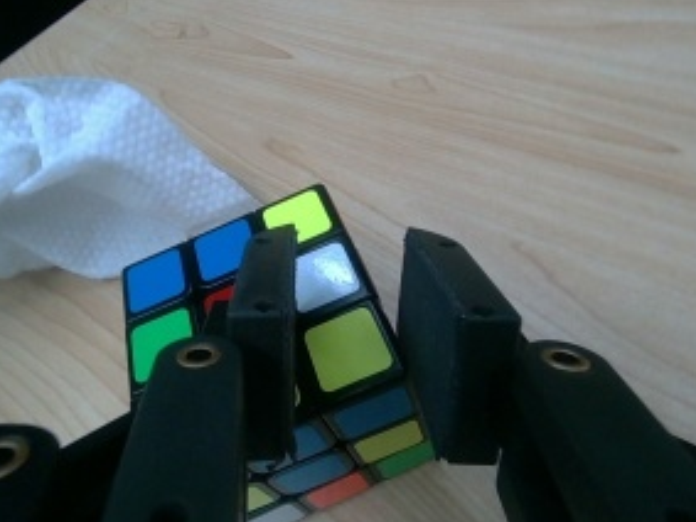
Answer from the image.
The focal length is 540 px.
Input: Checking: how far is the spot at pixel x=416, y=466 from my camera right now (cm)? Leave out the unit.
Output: 14.2
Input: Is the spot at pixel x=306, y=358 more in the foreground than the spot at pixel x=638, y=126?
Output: Yes
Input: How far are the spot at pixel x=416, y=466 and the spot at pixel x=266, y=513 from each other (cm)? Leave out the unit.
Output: 4.3
